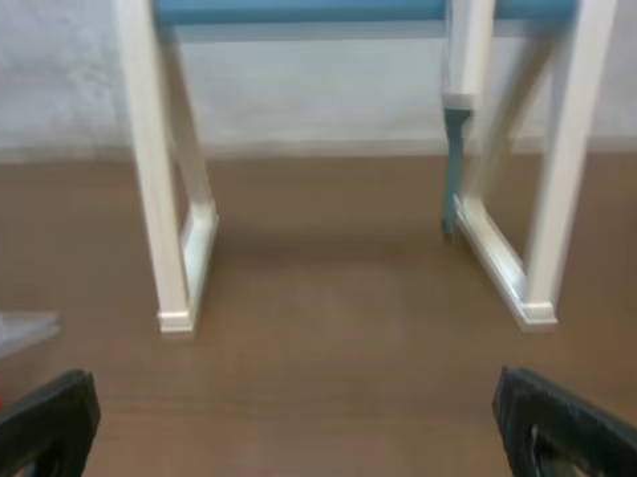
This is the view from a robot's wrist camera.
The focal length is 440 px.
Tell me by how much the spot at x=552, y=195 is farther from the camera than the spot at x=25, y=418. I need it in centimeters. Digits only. 23.7
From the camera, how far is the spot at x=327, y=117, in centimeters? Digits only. 59.8
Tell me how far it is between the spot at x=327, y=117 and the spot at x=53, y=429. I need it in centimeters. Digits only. 55.9
